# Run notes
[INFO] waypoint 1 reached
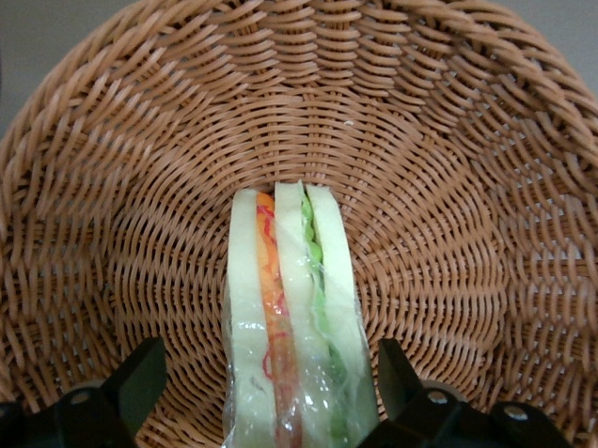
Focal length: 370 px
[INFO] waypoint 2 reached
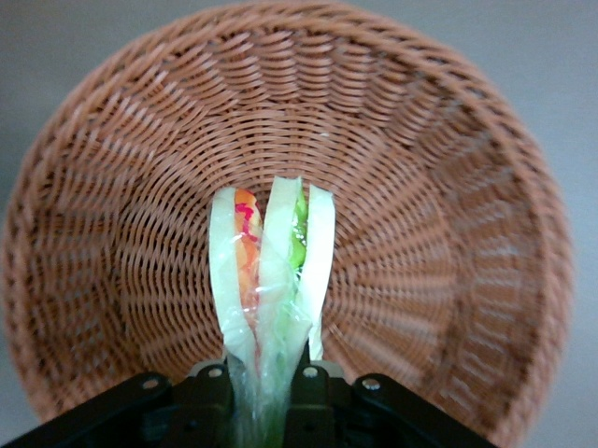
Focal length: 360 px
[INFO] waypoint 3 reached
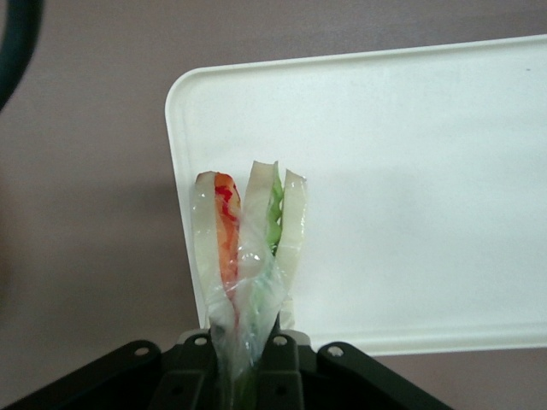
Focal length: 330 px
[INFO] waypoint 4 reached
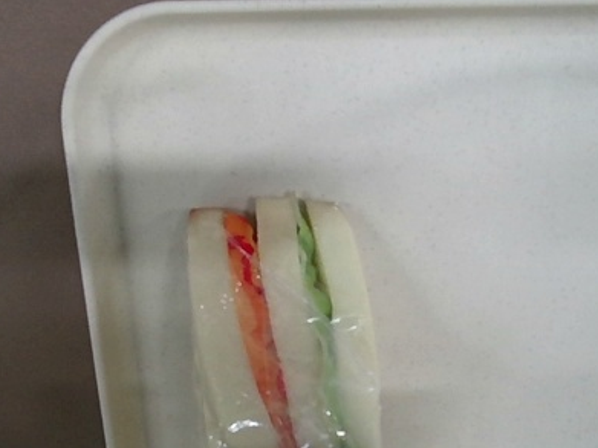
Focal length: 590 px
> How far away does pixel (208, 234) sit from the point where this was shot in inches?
It's roughly 7.0 in from the lens.
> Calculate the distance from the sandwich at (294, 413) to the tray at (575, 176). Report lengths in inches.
4.5 in or so.
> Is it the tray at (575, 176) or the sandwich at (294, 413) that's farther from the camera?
The tray is deeper.
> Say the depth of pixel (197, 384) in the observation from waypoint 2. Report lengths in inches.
4.4 in from the camera.
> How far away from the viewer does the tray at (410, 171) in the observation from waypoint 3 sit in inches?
I'd estimate 10.9 in.
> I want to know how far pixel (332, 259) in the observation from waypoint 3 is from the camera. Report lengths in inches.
I'd say 11.7 in.
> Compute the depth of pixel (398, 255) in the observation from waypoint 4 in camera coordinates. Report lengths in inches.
The camera is 7.6 in from pixel (398, 255) in the observation from waypoint 4.
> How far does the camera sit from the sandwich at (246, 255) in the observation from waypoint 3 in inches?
5.4 in.
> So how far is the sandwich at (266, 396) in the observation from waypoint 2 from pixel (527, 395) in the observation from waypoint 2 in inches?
It comes to 5.8 in.
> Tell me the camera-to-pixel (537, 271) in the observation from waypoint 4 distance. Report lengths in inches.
7.6 in.
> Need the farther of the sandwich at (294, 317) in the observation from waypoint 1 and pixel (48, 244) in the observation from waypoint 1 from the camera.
Probably pixel (48, 244) in the observation from waypoint 1.
